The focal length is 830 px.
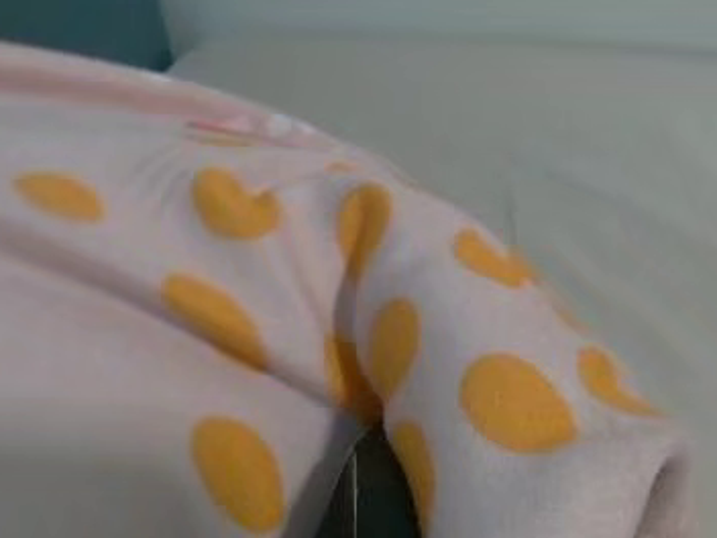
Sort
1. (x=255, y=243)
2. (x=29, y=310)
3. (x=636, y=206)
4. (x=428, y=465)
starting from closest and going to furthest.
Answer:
(x=428, y=465)
(x=29, y=310)
(x=255, y=243)
(x=636, y=206)

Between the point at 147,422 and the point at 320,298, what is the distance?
0.101 ft

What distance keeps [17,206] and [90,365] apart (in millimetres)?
27

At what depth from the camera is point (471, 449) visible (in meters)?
0.076

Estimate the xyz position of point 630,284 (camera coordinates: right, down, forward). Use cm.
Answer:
(18.7, 1.1, 57.4)

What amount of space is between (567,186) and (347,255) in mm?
572

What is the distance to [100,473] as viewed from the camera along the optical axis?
87 millimetres

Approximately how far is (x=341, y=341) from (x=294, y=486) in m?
0.023

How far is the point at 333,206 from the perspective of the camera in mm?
128

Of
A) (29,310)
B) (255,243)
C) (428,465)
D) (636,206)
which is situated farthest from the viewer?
(636,206)

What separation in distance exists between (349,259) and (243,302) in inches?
0.66

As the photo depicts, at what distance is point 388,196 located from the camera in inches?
4.84

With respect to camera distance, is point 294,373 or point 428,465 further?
point 294,373

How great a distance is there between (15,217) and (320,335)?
0.043 m

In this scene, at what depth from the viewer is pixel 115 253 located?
11.0 centimetres

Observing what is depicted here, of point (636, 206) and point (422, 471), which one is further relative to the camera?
point (636, 206)

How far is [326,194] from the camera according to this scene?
13.1 centimetres

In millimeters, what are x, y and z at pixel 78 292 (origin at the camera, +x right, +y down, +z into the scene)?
(-35, 3, 104)

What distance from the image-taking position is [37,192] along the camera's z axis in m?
0.114

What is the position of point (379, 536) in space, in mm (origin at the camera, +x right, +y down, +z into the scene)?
(2, 24, 73)

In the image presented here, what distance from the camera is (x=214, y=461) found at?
9.3 cm

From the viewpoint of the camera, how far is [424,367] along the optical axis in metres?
0.090
